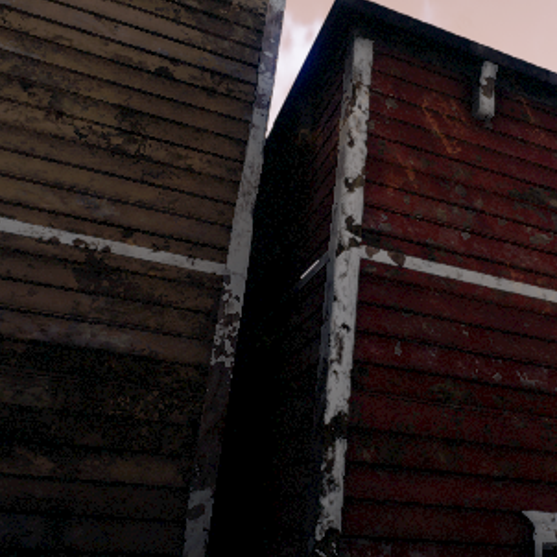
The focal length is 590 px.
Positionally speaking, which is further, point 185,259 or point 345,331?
point 185,259

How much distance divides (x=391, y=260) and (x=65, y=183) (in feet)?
8.49

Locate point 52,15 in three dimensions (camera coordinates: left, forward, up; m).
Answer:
(1.88, 5.23, 2.23)

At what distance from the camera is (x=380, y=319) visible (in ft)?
13.6

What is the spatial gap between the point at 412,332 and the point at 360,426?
79 cm

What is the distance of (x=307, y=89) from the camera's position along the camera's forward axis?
19.0 feet

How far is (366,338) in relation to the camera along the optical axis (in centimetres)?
406

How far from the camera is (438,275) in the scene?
4.39 m

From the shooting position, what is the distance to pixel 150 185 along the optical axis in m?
4.99

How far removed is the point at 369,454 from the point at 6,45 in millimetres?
4275

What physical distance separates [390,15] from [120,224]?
2776 mm

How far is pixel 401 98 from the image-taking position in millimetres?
4846

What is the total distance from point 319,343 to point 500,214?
1927 mm

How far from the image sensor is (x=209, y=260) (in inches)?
193

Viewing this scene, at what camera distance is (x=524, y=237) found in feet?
15.6

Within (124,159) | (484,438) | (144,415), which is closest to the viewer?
(484,438)

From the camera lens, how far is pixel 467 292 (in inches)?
173

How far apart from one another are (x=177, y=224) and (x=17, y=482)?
2139 mm

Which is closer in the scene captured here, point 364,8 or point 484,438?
point 484,438

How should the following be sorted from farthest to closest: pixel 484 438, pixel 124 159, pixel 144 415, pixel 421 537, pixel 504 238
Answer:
pixel 124 159, pixel 504 238, pixel 144 415, pixel 484 438, pixel 421 537

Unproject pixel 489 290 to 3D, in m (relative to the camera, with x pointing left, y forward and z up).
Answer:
(-1.67, 4.48, -0.09)

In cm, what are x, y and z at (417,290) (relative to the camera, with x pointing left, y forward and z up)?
(-105, 430, -9)
